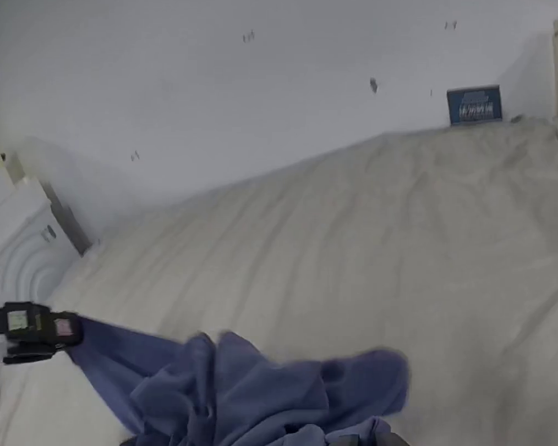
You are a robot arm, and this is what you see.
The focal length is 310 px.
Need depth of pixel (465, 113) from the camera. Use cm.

Approx. 86.1 centimeters.

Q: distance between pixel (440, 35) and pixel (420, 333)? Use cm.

Approx. 92.0 centimeters.

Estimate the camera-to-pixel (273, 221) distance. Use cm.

Approx. 66.4 centimeters.

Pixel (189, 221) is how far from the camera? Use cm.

Approx. 94.8 centimeters.

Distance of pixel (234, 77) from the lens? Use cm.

Approx. 103.7 centimeters.

